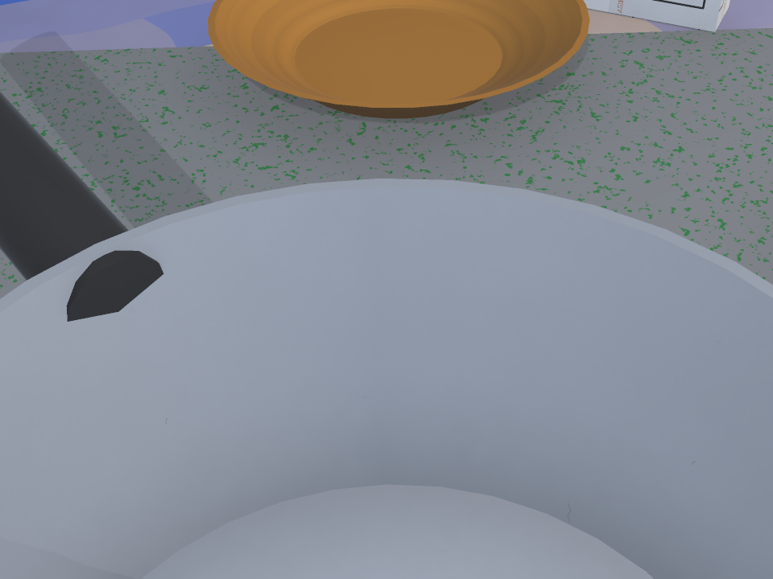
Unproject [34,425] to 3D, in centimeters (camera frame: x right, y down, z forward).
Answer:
(-6.8, 2.6, 20.2)

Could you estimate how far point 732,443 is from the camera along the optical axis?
0.21 metres

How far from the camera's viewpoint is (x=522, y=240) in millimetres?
216

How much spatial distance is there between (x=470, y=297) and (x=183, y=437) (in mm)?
72

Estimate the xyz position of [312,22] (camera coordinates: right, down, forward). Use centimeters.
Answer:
(-3.4, -12.1, 47.2)

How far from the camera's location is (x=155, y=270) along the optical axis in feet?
0.68

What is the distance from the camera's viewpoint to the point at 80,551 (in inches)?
8.93

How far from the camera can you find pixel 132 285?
0.20m

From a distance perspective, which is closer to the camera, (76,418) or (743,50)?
(76,418)

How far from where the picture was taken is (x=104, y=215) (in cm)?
20.8

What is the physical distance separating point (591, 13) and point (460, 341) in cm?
30.0

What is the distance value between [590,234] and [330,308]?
60mm

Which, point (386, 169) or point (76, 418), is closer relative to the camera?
point (76, 418)

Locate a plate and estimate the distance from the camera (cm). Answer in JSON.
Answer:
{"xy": [397, 49], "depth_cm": 45.4}

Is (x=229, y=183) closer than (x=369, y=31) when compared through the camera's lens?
Yes

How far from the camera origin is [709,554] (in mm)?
226

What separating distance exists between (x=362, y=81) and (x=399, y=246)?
0.22m

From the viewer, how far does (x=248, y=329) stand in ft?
0.75
